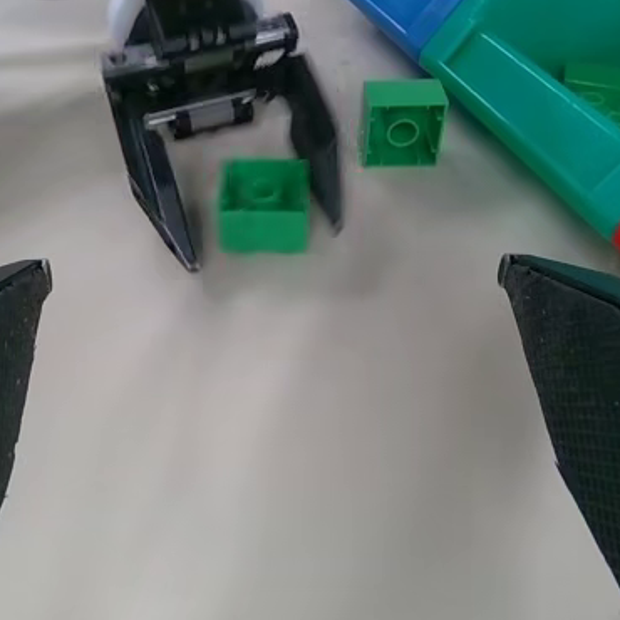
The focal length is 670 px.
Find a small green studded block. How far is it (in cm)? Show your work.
Location: (403, 118)
Endpoints: (403, 81), (403, 165)
Apparent size = 165 - 81 = 84 px
Actual size ≈ 3.6 cm
Depth = focal length · actual size / apparent size = 670 · 3.6 / 84 = 28.7 cm
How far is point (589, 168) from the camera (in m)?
0.235
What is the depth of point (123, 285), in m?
0.248
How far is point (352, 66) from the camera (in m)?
0.351
